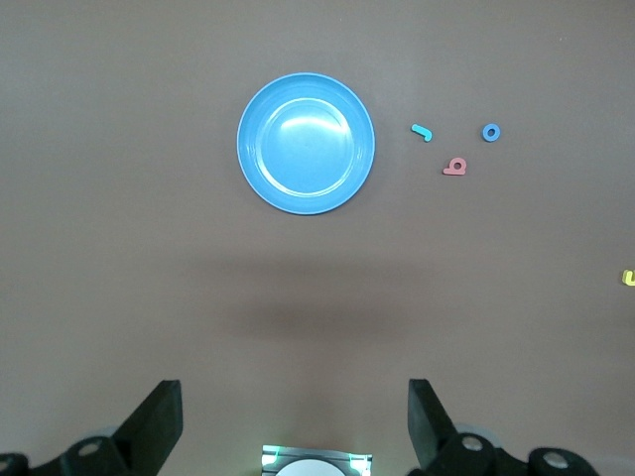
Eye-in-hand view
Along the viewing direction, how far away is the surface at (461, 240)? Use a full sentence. The surface at (461, 240) has a depth from the camera of 596 millimeters.
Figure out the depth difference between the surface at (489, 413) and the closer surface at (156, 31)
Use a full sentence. The range offset of the surface at (489, 413) beyond the surface at (156, 31) is 110 millimeters.
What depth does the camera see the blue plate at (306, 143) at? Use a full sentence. In camera coordinates, the blue plate at (306, 143) has a depth of 565 millimeters.
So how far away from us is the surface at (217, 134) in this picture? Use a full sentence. The estimated depth of the surface at (217, 134) from the camera is 570 millimeters.
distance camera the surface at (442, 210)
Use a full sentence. The surface at (442, 210) has a depth from the camera of 588 millimeters.
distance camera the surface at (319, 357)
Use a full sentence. The camera sees the surface at (319, 357) at a depth of 637 millimeters.
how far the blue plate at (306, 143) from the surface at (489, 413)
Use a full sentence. Taking depth into account, the blue plate at (306, 143) and the surface at (489, 413) are 544 millimeters apart.
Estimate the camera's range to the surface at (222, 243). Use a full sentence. Looking through the camera, the surface at (222, 243) is about 603 millimeters away.
